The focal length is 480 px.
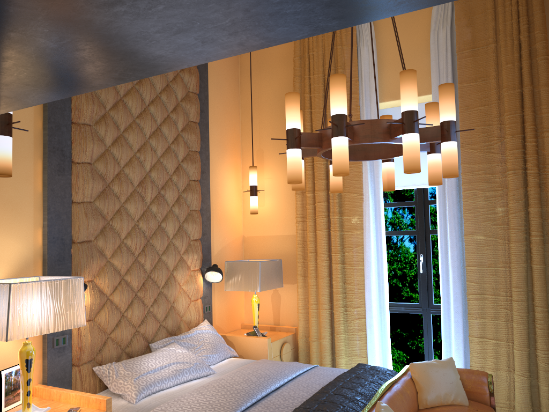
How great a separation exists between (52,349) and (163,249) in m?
1.27

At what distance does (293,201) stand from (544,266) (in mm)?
2495

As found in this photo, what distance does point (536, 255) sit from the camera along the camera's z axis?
3.94m

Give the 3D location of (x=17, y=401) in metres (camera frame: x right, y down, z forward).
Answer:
(-1.60, 1.15, 2.96)

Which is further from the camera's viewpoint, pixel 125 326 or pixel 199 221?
pixel 199 221

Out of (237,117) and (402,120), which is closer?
(402,120)

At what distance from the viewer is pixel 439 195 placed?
4438 mm

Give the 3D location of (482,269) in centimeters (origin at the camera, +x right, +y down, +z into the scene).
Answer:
(184, 47, 420)

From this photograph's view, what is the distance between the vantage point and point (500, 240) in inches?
163

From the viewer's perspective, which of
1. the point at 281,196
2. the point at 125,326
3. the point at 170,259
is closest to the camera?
the point at 125,326

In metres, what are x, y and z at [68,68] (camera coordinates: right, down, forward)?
(-0.58, -0.41, 1.34)

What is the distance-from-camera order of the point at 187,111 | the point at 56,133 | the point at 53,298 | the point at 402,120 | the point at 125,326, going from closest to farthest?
the point at 402,120, the point at 53,298, the point at 56,133, the point at 125,326, the point at 187,111

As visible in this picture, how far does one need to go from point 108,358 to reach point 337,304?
2.22 metres

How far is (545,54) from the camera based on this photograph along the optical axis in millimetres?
3985

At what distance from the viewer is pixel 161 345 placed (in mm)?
4055

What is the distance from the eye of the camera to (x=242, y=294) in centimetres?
550

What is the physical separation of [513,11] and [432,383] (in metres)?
3.19

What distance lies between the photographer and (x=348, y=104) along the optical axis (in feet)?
15.9

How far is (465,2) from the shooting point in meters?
4.34

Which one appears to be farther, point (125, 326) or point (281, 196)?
point (281, 196)

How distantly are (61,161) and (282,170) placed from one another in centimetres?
254

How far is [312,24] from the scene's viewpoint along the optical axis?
1.11 metres

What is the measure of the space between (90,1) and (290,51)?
464cm
